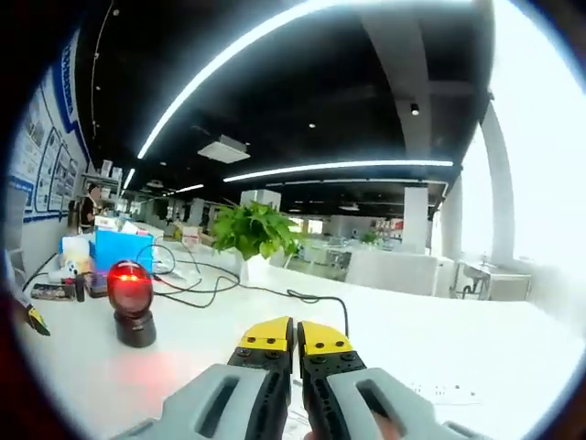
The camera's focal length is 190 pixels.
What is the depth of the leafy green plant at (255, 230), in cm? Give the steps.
Physical size ≈ 27.1 cm
Edge pixels: (214, 234), (289, 227)
Apparent size = √((289 − 214)² + (234 − 227)²) = 75 px
Depth = focal length × physical size ÷ apparent size = 190 × 27.1 ÷ 75 = 68.7 cm
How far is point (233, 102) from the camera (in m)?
2.37
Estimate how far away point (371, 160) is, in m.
3.60
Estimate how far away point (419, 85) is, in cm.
155.3
